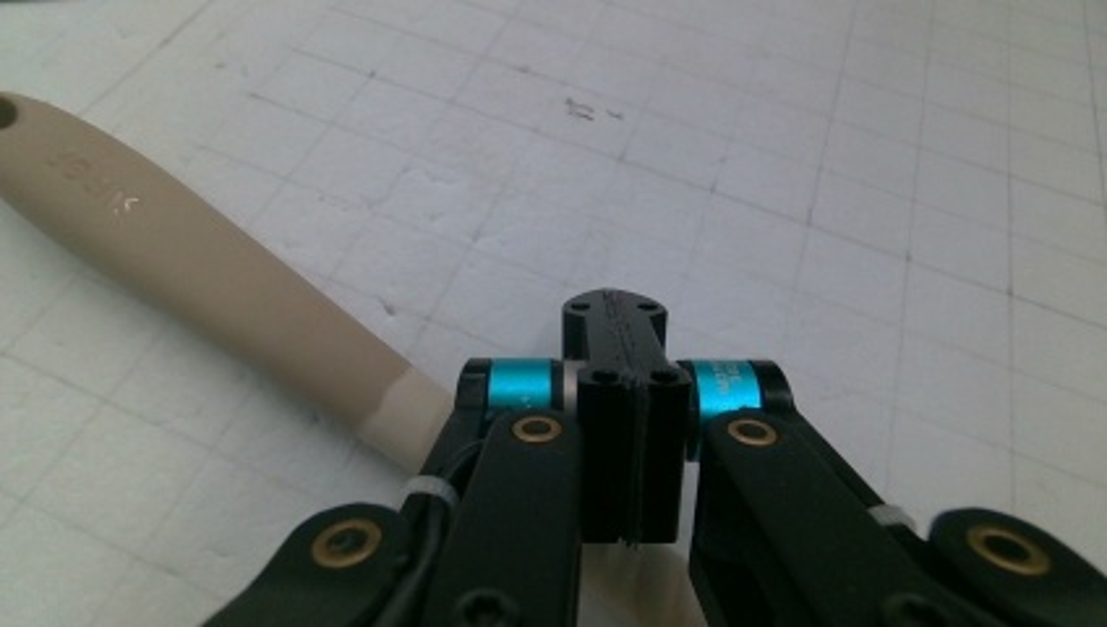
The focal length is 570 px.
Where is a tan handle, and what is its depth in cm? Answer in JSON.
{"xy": [87, 189], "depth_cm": 10.9}
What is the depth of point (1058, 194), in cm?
14.7
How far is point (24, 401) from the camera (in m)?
0.11
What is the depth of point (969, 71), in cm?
16.8
